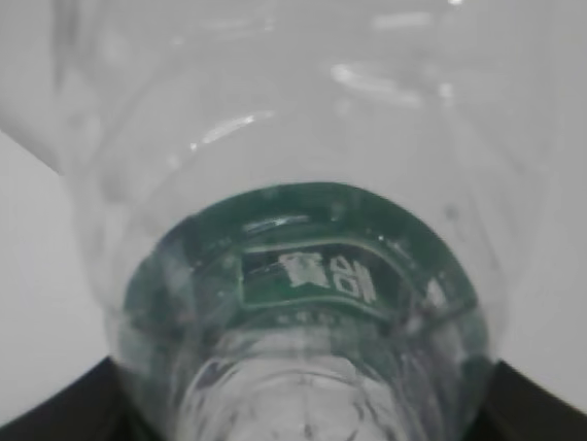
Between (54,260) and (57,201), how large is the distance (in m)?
0.123

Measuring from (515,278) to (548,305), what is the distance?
1.12 inches

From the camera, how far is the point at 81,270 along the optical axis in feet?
1.564

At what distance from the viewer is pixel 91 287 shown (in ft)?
1.478

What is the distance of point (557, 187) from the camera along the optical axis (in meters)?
0.349

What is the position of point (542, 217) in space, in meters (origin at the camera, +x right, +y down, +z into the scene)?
(0.176, -0.002, 0.357)

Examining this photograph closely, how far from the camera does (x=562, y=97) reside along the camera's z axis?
1.105 feet

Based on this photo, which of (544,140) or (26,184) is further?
(26,184)

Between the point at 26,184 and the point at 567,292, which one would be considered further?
the point at 26,184

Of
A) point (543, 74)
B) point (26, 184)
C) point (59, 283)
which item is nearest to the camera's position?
point (543, 74)

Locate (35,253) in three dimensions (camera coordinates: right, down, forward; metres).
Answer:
(-0.239, 0.031, 0.476)

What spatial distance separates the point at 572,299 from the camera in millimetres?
357

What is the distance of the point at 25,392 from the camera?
33.1 centimetres

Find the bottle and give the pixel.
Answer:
(308,289)

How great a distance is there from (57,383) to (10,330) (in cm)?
6.4

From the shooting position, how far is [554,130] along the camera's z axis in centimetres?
34.9

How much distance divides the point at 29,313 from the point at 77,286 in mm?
56

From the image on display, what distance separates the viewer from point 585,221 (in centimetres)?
34.3
